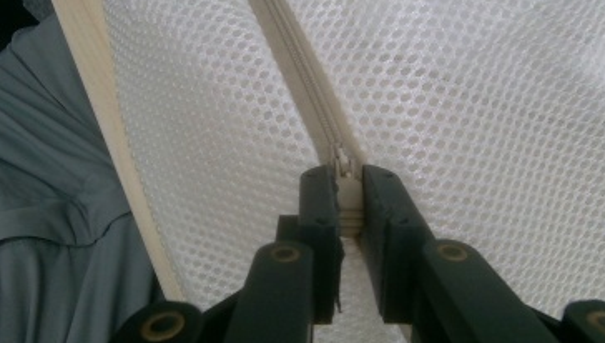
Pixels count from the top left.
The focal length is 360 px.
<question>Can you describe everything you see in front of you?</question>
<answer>My two dark gripper fingers are closed around the slider of a beige zipper. The zipper runs across a white mesh fabric with a honeycomb-like texture and a beige trim along its edge. Some gray-green cloth lies to the left.</answer>
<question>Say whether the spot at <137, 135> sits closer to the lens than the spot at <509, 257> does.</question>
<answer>No</answer>
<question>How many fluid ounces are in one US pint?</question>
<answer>16 fluid ounces</answer>
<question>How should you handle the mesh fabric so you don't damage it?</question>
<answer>Move it gently and avoid snagging or tugging hard on the mesh.</answer>
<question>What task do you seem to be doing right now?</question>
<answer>Working a zipper on a mesh item</answer>
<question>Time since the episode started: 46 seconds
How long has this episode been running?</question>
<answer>The episode has been running for 46 seconds.</answer>
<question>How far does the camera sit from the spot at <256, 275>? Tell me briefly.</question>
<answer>Somewhere near 64mm.</answer>
